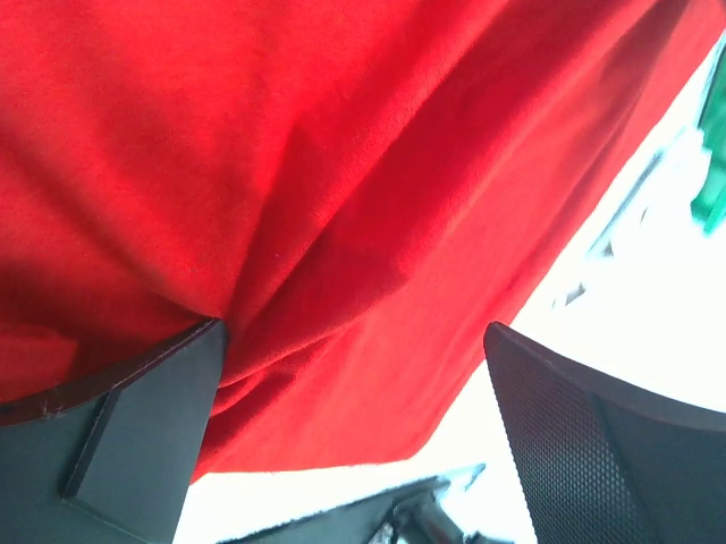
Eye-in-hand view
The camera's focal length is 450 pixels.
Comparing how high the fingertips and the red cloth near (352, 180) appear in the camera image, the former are lower.
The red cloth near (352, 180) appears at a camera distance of 145 mm.
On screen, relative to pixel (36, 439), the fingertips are higher.
